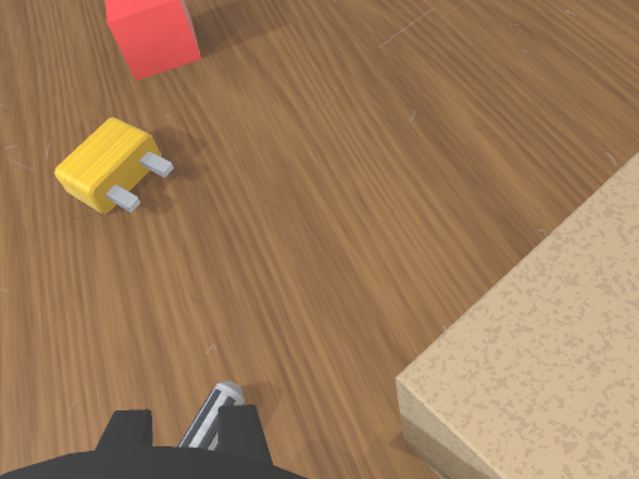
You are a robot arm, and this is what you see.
How far does the hand have to reach forward to get level with the plug?
=> 0.122m
Relative to my gripper, is the cube located at (151, 21) on the left or the right?
=> left
Check whether the end effector's approach axis comes within 0.03m of the plug. Yes or no?
=> no
